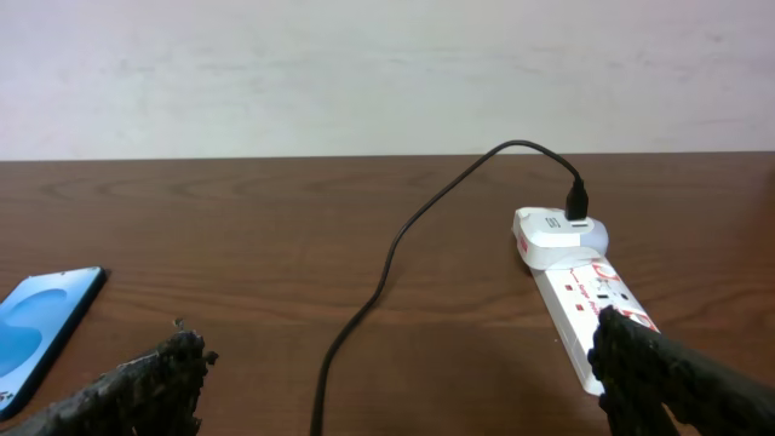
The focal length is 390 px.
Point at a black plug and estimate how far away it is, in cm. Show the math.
Pixel: (577, 201)
Endpoints: (577, 179), (577, 219)
Size in pixels = 219 - 179 = 40 px
Real size ≈ 3.4 cm
Distance = focal length · real size / size in pixels = 390 · 3.4 / 40 = 33.1 cm
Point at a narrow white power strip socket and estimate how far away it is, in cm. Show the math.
Pixel: (561, 246)
Endpoints: (547, 307), (616, 275)
Size in pixels = √((616 - 547)² + (307 - 275)²) = 76 px
Real size ≈ 6.5 cm
Distance = focal length · real size / size in pixels = 390 · 6.5 / 76 = 33.4 cm
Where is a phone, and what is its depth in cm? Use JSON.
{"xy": [44, 308], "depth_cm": 33.6}
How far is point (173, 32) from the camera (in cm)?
53.7
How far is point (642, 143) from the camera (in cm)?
58.3
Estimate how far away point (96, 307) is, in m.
0.35
